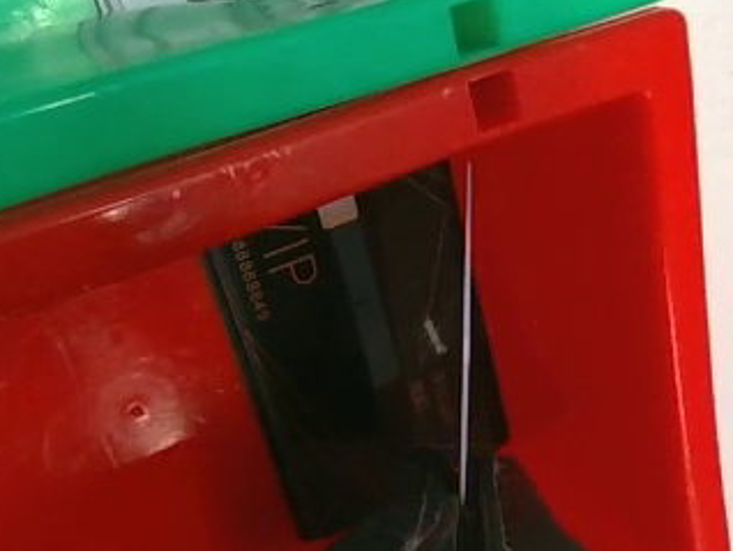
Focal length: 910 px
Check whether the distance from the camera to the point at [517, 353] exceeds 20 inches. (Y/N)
N

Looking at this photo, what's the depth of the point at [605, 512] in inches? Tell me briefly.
Close to 7.1 inches.

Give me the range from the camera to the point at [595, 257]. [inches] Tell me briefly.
Maybe 6.1 inches.

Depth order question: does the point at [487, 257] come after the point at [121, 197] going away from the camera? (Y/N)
Y

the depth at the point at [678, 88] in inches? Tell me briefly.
Roughly 5.3 inches.

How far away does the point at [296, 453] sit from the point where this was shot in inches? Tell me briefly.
8.1 inches from the camera.

